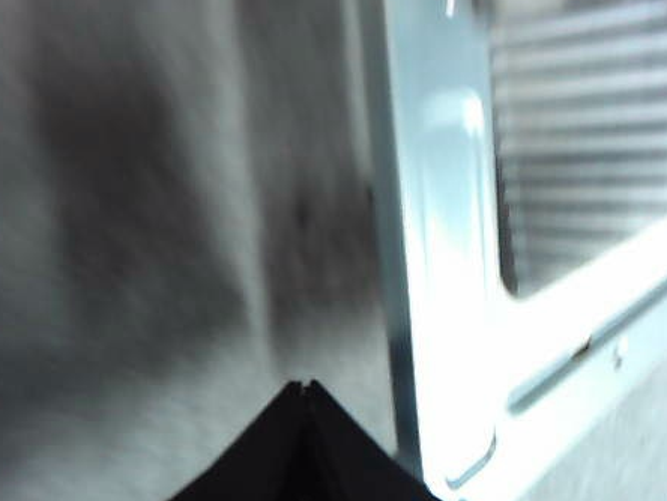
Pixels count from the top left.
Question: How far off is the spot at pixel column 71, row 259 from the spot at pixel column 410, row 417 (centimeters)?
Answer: 6.5 centimeters.

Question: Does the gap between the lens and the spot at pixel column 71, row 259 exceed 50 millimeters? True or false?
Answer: True.

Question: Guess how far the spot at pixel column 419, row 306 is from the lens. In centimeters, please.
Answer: 11.6 centimeters.

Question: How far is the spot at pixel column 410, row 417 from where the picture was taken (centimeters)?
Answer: 12.0 centimeters.

